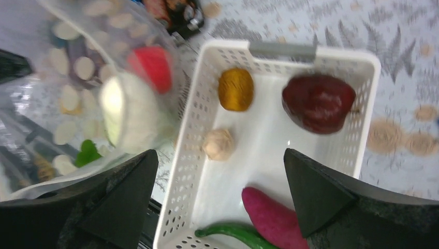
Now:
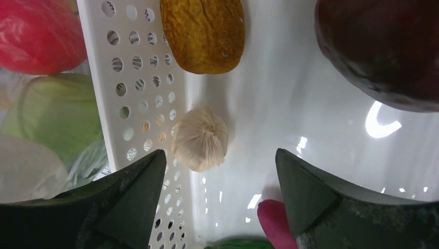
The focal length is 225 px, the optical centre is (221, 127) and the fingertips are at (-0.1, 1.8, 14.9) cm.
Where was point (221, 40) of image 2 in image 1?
[244, 96]
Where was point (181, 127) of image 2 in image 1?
[211, 133]
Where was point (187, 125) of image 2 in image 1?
[215, 133]
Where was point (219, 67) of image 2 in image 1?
[240, 106]
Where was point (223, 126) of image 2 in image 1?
[232, 139]
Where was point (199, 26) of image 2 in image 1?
[236, 88]
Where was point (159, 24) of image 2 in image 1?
[215, 85]
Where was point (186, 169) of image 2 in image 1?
[203, 160]
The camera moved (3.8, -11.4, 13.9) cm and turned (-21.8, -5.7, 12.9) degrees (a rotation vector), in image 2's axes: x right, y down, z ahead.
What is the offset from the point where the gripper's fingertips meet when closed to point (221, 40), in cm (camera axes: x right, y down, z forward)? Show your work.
In image 1: (244, 96)
Lens distortion: small
Corrected for the turn = (244, 96) rotated by (21.8, 5.7, -12.9) degrees = (253, -10)
Shift in y = -10 - 40 = -50 px
Pixels from centre = -10 - 127 = -137 px
Depth = (focal length × move down - pixels from centre × move ahead) / shift = (225 × (-11.4) - (-137) × 13.9) / (-50) = (-2565 - (-1904.3)) / (-50) = -660.7 / (-50) = 13.2 cm
Right of the camera = (x - centre x) × depth / focal length = (221 - 221) × 13.2 / 225 = 0.0 cm
Down from the camera = (y - centre y) × depth / focal length = (40 - 127) × 13.2 / 225 = -5.1 cm
From the fingertips = (right, down, depth) - fingertips = (0.0, -5.1, 13.2) - (-0.1, 1.8, 14.9) = (0.1, -6.9, -1.7) cm
Is that point where the fingertips would close? no
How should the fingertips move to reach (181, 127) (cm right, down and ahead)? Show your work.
In image 1: (211, 133)
Lens distortion: small
Corrected for the turn = (211, 133) rotated by (21.8, 5.7, -12.9) degrees = (225, 44)
Shift in y = 44 - 127 = -83 px
Pixels from centre = 44 - 127 = -83 px
Depth = (focal length × move down - pixels from centre × move ahead) / shift = (225 × (-11.4) - (-83) × 13.9) / (-83) = (-2565 - (-1153.7)) / (-83) = -1411.3 / (-83) = 17.0 cm
Right of the camera = (x - centre x) × depth / focal length = (181 - 221) × 17.0 / 225 = -3.0 cm
Down from the camera = (y - centre y) × depth / focal length = (127 - 127) × 17.0 / 225 = 0.0 cm
From the fingertips = (right, down, depth) - fingertips = (-3.0, 0.0, 17.0) - (-0.1, 1.8, 14.9) = (-2.9, -1.8, 2.1) cm
Is that point where the fingertips would close? no
